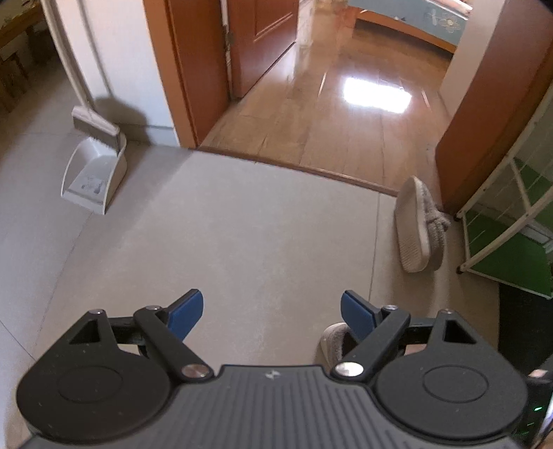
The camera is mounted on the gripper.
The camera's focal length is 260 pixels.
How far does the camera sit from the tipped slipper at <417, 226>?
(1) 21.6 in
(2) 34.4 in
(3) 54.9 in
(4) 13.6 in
1
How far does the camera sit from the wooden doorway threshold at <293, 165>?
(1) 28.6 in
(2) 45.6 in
1
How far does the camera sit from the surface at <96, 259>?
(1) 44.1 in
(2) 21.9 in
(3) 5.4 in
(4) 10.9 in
2
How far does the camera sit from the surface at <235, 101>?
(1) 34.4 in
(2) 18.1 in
1
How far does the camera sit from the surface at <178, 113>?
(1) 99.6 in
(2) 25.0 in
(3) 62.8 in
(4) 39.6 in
2
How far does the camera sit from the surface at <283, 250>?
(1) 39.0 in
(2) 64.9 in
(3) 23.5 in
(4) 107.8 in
3
